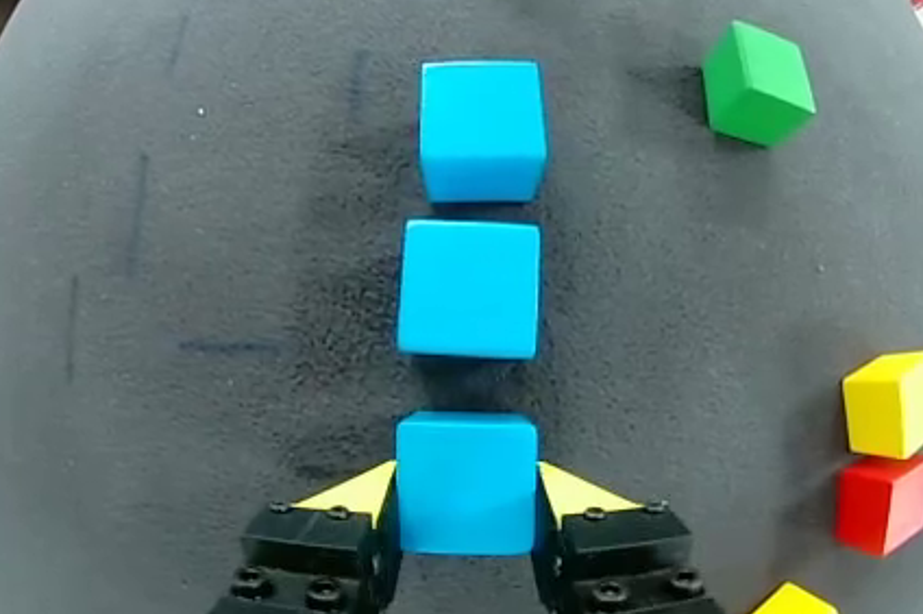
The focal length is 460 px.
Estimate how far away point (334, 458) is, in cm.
12.3
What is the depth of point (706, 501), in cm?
12.0
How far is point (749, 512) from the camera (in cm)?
11.9
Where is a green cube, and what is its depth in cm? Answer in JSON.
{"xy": [760, 101], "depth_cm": 11.4}
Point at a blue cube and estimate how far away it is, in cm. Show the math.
Location: (480, 105)
Edges: (421, 131), (545, 131)
Span in the image = 545 − 421 = 124 px
Actual span ≈ 3.0 cm
Depth = focal length × actual span / span in the image = 460 × 3.0 / 124 = 11.1 cm
